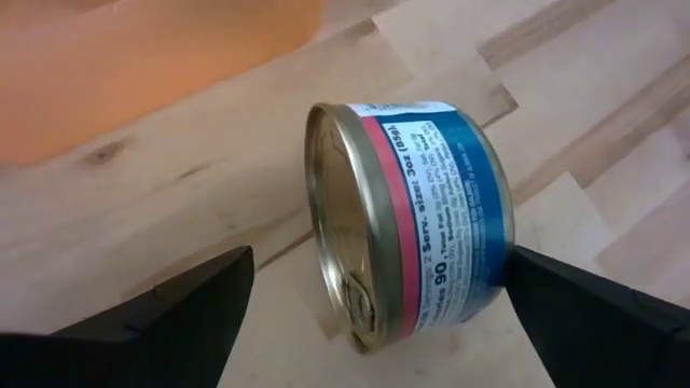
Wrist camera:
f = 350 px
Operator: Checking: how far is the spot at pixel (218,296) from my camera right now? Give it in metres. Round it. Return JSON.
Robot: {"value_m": 0.08}
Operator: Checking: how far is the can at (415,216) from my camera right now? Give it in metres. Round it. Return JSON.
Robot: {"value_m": 0.09}
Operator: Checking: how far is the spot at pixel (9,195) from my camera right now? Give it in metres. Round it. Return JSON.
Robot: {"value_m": 0.15}
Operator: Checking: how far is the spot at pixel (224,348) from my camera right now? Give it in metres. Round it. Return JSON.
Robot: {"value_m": 0.09}
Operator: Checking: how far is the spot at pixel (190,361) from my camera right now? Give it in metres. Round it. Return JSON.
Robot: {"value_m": 0.07}
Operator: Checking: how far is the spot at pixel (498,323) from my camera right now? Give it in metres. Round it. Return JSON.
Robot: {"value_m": 0.17}
